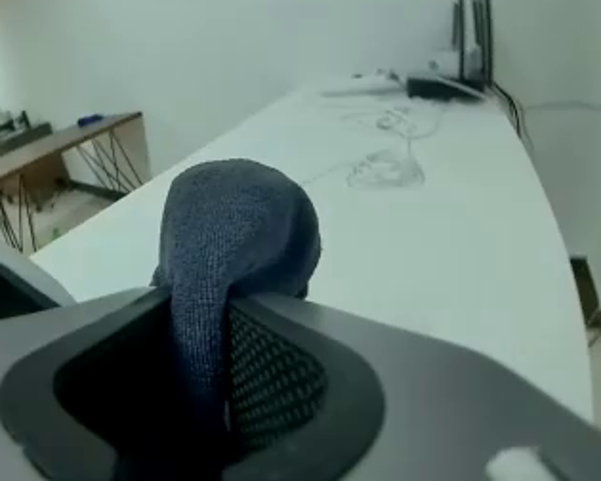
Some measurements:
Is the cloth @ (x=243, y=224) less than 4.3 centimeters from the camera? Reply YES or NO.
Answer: NO
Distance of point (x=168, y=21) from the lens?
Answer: Roughly 81.4 centimeters
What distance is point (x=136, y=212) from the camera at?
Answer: Roughly 33.7 centimeters
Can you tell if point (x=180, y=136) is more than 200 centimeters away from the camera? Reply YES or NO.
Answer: NO
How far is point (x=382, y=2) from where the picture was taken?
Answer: Roughly 63.4 centimeters
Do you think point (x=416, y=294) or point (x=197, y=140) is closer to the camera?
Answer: Point (x=416, y=294)
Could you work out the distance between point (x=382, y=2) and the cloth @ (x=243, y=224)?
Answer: Roughly 85.7 centimeters
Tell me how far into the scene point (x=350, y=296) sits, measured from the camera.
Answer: Roughly 22.1 centimeters
